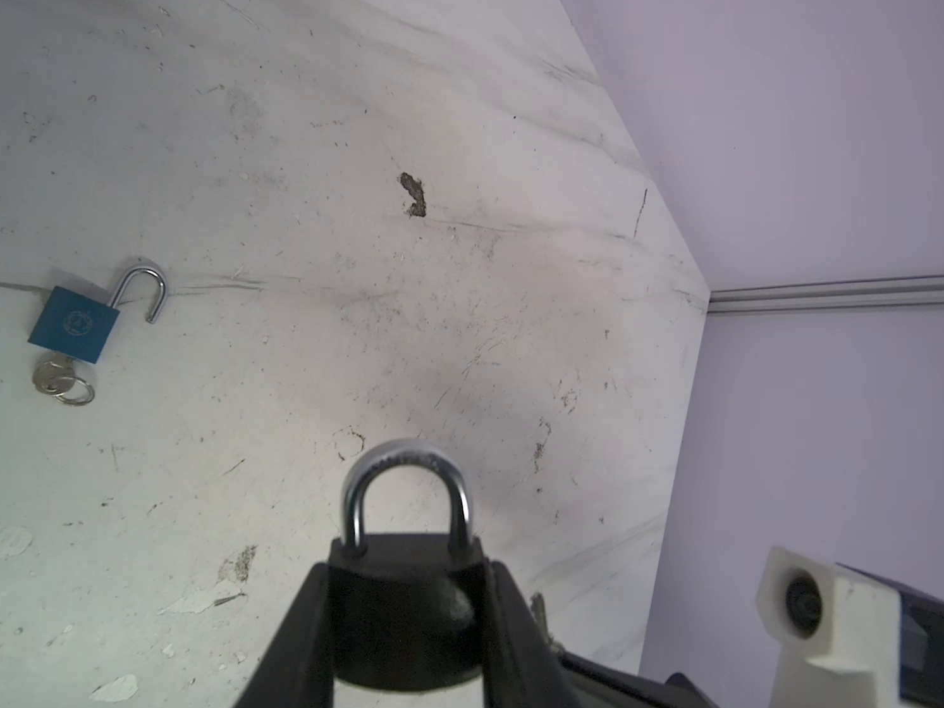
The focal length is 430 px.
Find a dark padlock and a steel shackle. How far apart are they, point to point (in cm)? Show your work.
Dark padlock: pixel (406, 586), depth ≈ 8.0 cm
Steel shackle: pixel (423, 454), depth ≈ 8.3 cm
Difference across the image ≈ 2.2 cm
Depth difference = 8.3 - 8.0 = 0.3 cm
Straight-line distance = sqrt(difference across the image^2 + depth difference^2) = sqrt(2.2^2 + 0.3^2) = 2.2 cm
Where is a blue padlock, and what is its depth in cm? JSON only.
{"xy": [73, 328], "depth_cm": 18.1}
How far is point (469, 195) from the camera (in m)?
0.345
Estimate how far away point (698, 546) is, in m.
0.618
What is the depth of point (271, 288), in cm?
24.4
